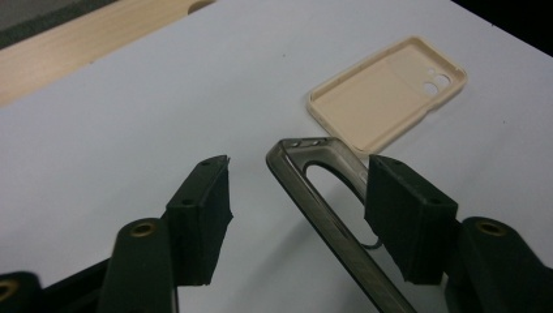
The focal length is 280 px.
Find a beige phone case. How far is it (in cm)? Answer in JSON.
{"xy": [385, 98], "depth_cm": 28.4}
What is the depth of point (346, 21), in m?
0.336
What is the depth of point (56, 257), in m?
0.195
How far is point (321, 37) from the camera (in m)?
0.321
